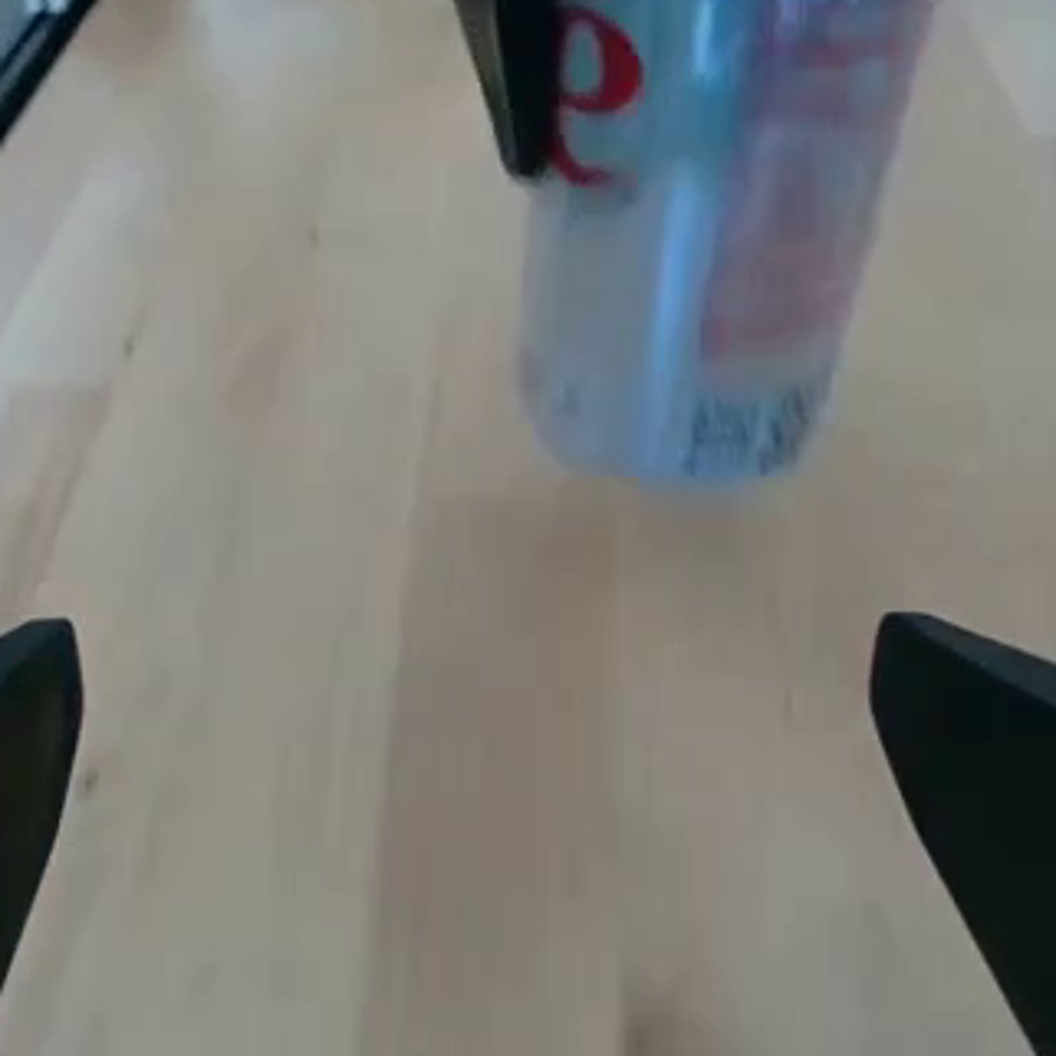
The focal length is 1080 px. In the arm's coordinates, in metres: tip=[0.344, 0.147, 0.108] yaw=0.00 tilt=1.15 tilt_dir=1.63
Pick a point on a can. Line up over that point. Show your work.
Can: pixel (722, 162)
Where the gripper would land: (524, 1048)
Offset right in the image ≈ 0.047 m
Offset up in the image ≈ 0.101 m
Image right, in the arm's axes = (cos(yaw), sin(yaw)) = (cos(0.00), sin(0.00)) = (1.000, 0.000)
Image up, in the arm's axes = (-sin(yaw), cos(yaw)) = (0.000, 1.000)
Move = offset right * image right + offset up * image up = 0.047 * (1.000, 0.000) + 0.101 * (0.000, 1.000) = (0.047, 0.101) m
Target = tip + move = (0.344, 0.147) + (0.047, 0.101) = (0.391, 0.248) m
Length of the move = sqrt(0.047^2 + 0.101^2) = 0.111 m
Lined up before the move (within 0.02 m)? 0.111 >= 0.02, so no
